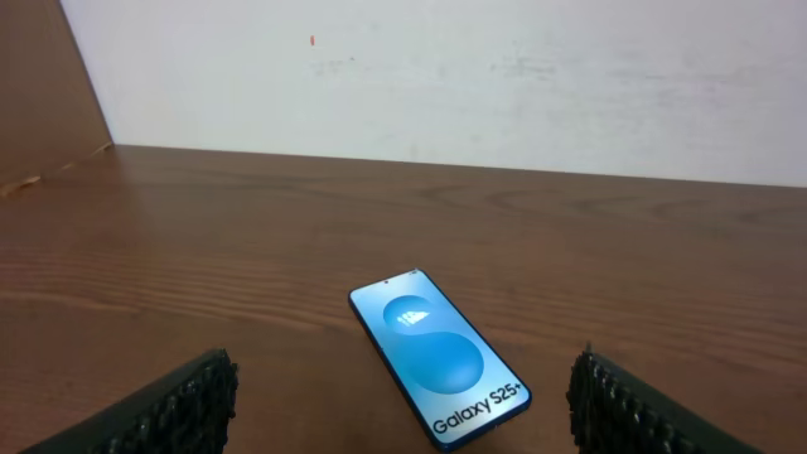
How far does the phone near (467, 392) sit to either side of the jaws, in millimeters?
40 to the right
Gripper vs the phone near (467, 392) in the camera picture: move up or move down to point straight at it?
down
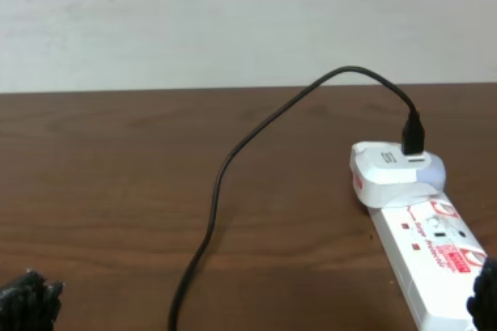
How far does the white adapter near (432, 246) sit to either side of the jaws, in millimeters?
130 to the right
